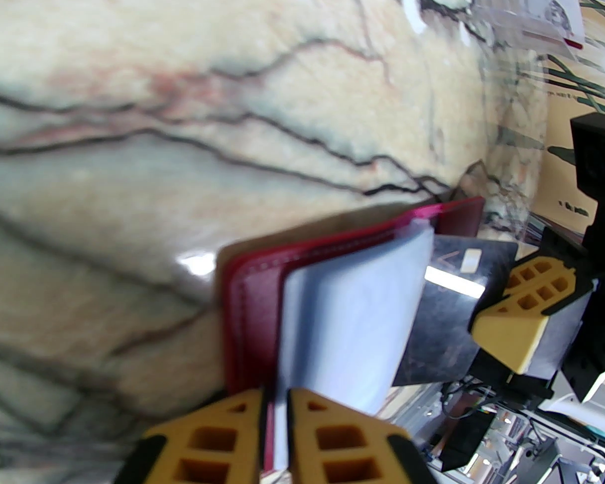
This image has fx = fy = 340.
Operator: how far is the spot at [381, 252] from the spot at [259, 320] in real life
Robot: around 4.0cm
Operator: Work out whether the spot at [30, 360] or the spot at [259, 320] is the more distant one.
Robot: the spot at [259, 320]
Operator: Is the spot at [238, 375] set back farther from the camera than the spot at [552, 240]? Answer yes or no.
Robot: no
Operator: How far away from the viewer does the spot at [381, 252] sit?
Robot: around 9.6cm
Operator: Measure the spot at [552, 240] to the spot at [333, 385], straight line.
Robot: around 17.2cm
Operator: what depth is the spot at [108, 185] at
Robot: around 4.8cm
Operator: What depth does the camera see the spot at [333, 385] at?
Robot: around 10.1cm
